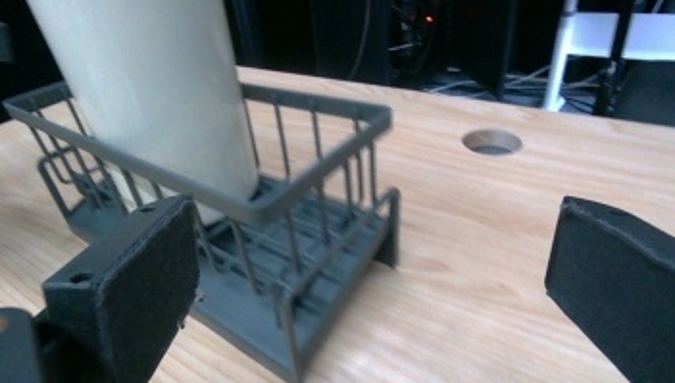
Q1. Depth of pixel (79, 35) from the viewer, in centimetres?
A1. 17.4 centimetres

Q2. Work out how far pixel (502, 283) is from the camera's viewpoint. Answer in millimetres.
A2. 236 millimetres

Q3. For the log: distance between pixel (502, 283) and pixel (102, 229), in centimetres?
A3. 25.4 centimetres

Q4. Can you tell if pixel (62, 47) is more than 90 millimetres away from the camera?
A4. yes

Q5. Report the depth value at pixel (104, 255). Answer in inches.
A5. 2.6 inches

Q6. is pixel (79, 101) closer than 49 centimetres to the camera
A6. yes

